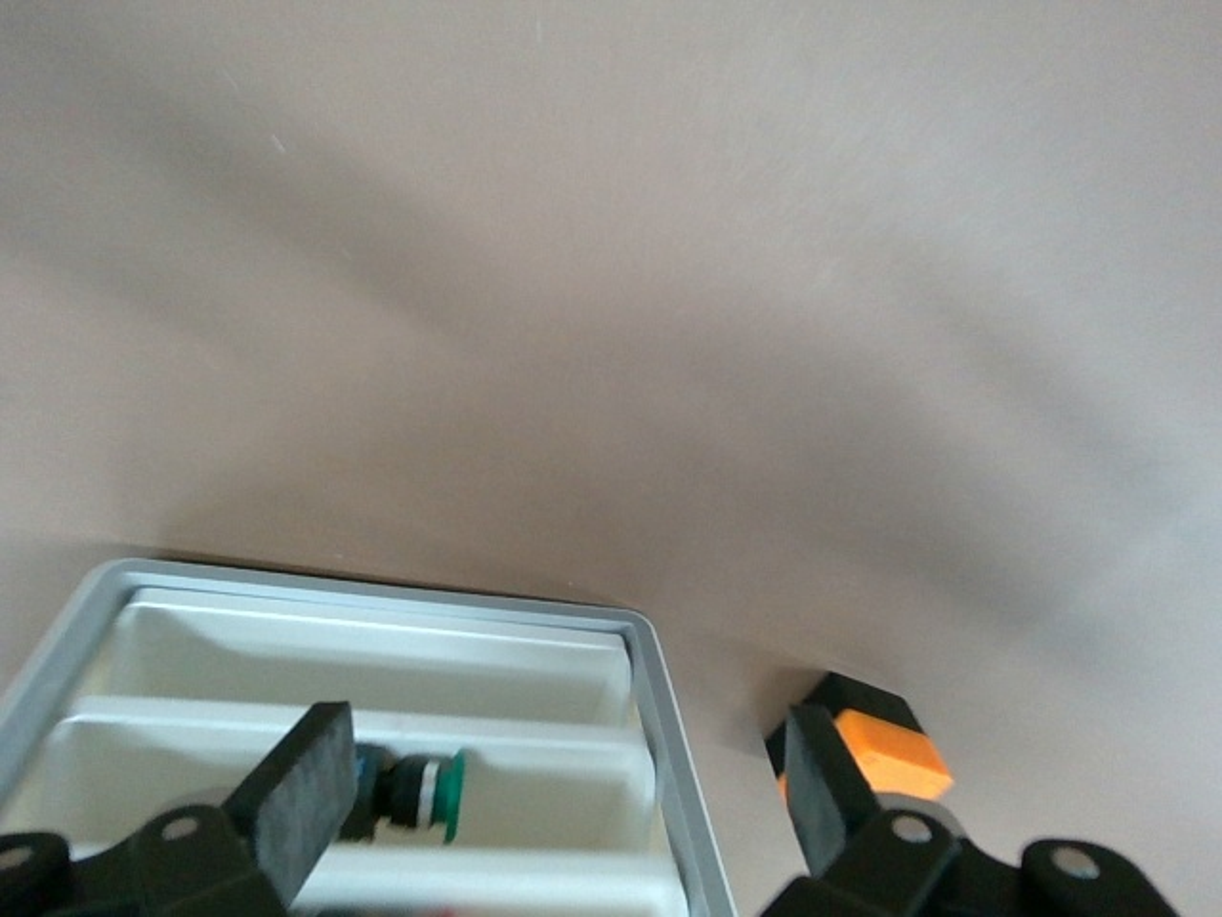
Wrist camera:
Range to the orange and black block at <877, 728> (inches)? Roughly 18.0 inches.
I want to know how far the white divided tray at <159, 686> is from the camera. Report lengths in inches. Roughly 14.7 inches.
